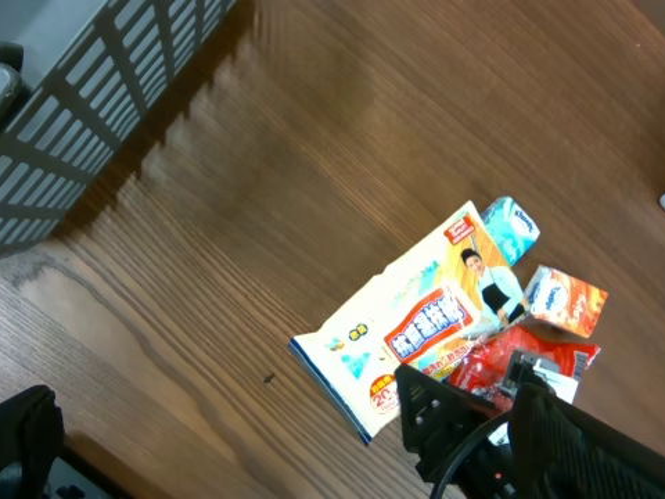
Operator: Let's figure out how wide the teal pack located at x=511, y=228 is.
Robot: About 0.06 metres.
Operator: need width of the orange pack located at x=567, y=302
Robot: About 0.05 metres.
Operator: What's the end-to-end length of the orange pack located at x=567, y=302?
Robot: About 0.08 metres.
